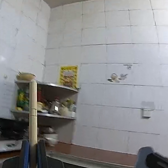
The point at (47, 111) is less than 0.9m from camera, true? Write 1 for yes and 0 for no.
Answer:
0
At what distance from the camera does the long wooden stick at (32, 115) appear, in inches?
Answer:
5.4in
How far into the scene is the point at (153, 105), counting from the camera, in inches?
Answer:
68.3in
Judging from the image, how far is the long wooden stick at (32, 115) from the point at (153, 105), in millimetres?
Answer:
1806mm
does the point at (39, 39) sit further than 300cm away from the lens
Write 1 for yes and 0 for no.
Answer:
0
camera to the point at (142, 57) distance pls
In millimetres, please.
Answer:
1896mm
